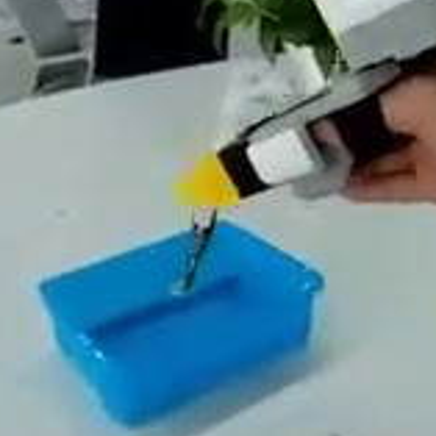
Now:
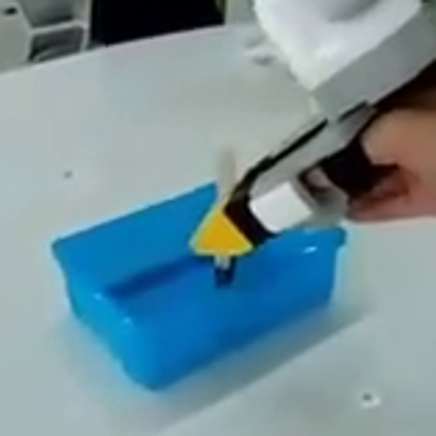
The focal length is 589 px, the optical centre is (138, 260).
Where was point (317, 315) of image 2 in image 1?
[294, 357]
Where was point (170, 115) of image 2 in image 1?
[167, 153]
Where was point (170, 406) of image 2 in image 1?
out of view
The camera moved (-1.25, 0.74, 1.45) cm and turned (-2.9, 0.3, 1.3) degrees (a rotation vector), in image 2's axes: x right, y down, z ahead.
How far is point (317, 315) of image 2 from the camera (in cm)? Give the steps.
Same point in image 1: (294, 357)
Lens distortion: too large to triangulate
Depth by eye ≈ 38.7 cm
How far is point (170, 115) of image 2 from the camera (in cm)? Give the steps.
Same point in image 1: (167, 153)
Lens distortion: small
With the camera's turn undone = (167, 153) rotated by (2.9, -0.3, -1.3) degrees = (161, 121)
Disparity in x = 161 - 170 = -9 px, too small to triangulate
Depth by eye ≈ 75.7 cm
